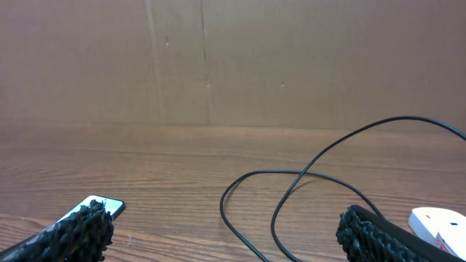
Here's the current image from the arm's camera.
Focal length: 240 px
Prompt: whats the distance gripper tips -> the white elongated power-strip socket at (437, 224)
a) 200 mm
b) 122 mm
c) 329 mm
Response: c)

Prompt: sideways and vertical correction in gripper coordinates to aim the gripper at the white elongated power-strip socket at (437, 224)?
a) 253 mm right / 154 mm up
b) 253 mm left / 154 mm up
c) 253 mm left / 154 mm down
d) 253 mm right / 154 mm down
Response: d)

